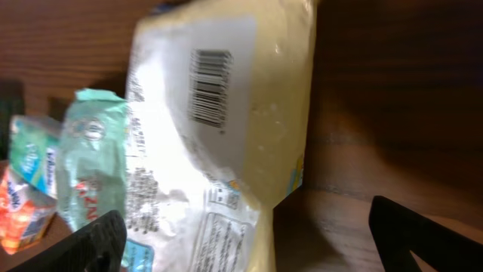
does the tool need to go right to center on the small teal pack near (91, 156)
no
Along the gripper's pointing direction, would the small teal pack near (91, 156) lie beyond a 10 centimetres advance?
no
